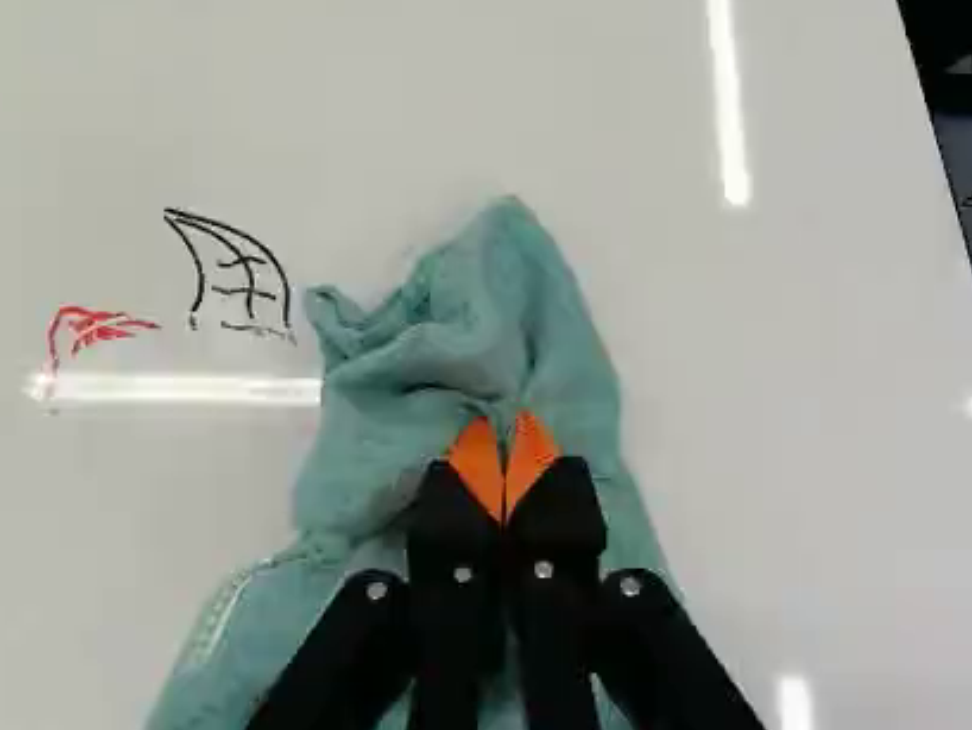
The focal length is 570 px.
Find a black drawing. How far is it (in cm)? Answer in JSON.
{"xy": [236, 277], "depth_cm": 23.6}
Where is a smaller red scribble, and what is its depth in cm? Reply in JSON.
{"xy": [93, 329], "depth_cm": 22.8}
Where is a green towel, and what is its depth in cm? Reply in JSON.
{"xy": [222, 707], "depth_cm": 18.9}
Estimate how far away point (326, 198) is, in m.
0.248
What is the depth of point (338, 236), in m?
0.243
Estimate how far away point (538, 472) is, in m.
0.161
